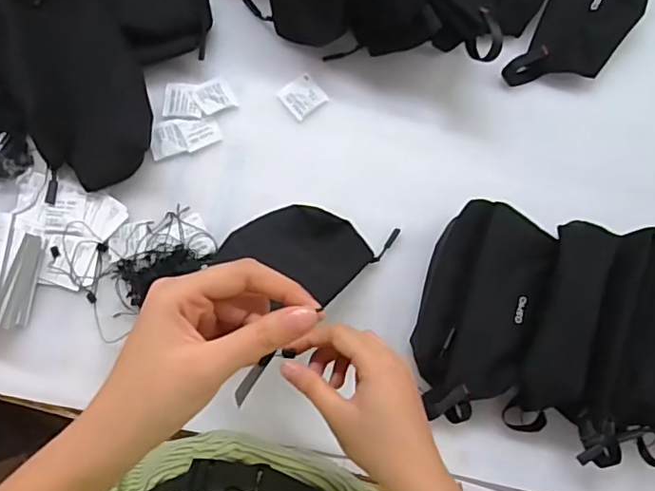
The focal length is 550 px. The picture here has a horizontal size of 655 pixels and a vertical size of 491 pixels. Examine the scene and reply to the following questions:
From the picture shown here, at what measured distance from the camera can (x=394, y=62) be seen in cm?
62.3

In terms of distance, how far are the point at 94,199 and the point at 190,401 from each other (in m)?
0.370

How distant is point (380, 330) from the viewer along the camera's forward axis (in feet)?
1.776

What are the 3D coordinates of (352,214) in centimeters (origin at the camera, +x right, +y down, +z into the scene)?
(2.6, -3.2, 58.9)

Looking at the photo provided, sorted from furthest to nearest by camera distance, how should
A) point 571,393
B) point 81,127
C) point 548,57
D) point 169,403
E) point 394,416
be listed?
point 548,57 → point 81,127 → point 571,393 → point 394,416 → point 169,403

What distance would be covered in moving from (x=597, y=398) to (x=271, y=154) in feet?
1.307

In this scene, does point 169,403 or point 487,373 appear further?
point 487,373

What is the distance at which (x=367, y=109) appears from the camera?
61.1cm

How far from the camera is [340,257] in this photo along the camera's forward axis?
0.543 metres

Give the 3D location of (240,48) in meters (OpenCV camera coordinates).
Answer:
(-0.094, -0.209, 0.618)

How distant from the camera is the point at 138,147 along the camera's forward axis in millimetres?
576

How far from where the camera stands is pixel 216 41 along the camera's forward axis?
0.617m

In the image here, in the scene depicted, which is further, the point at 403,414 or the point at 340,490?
the point at 340,490

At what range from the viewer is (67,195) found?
0.568 m

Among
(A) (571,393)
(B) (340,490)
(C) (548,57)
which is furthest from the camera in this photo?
(C) (548,57)

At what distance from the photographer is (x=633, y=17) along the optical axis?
61.5cm

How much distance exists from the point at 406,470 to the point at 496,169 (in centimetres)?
37.6

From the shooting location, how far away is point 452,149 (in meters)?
0.606

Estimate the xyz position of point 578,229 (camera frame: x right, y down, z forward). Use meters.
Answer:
(0.238, -0.014, 0.520)

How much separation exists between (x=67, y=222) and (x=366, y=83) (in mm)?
344

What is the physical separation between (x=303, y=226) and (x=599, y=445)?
0.329m

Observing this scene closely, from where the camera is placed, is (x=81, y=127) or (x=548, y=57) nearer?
(x=81, y=127)

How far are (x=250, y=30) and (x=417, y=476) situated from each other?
0.494 meters
